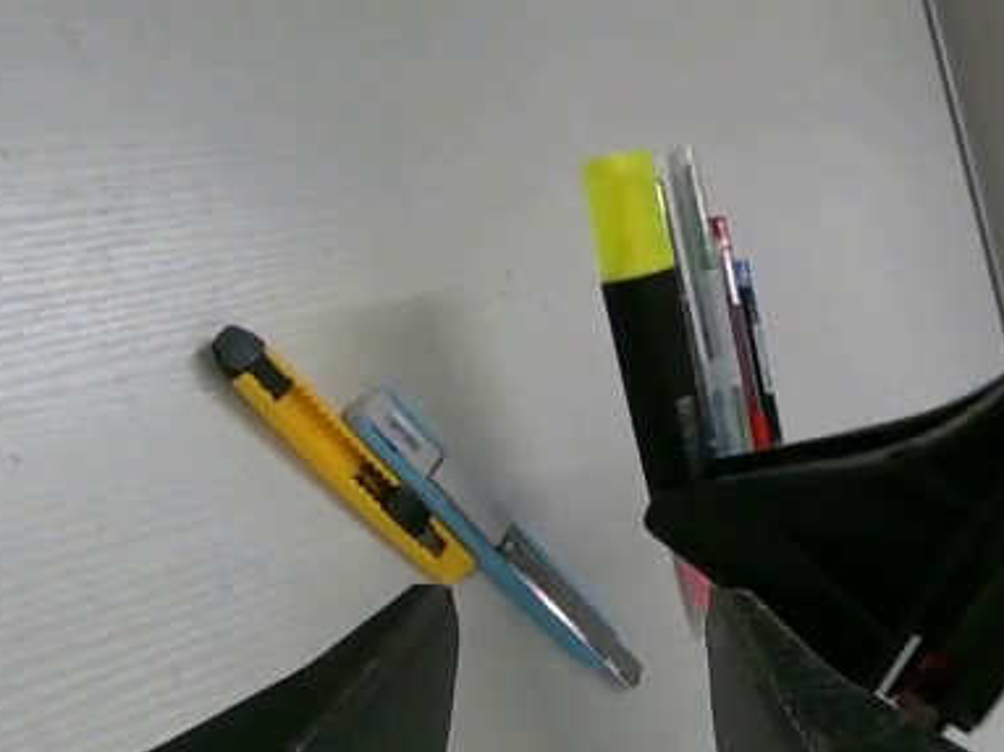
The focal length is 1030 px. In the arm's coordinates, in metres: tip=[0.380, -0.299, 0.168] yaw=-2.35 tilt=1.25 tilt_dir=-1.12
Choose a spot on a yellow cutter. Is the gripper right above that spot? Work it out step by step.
Yellow cutter: at (258, 373)
Going straight down, the gripper lands at: (169, 656)
Gap right in the image ≈ 0.012 m
Gap up in the image ≈ 0.074 m
Image right, in the arm's axes = (cos(yaw), sin(yaw)) = (cos(-2.35), sin(-2.35)) = (-0.703, -0.711)
Image up, in the arm's axes = (-sin(yaw), cos(yaw)) = (0.711, -0.703)
Move = gap right × image right + gap up × image up = 0.012 × (-0.703, -0.711) + 0.074 × (0.711, -0.703) = (0.044, -0.061) m
Goal = tip + move = (0.380, -0.299) + (0.044, -0.061) = (0.424, -0.360) m
Length of the move = √(0.044² + (-0.061)²) = 0.075 m
Lined up (within 0.02 m)? 0.075 ≥ 0.02, so no
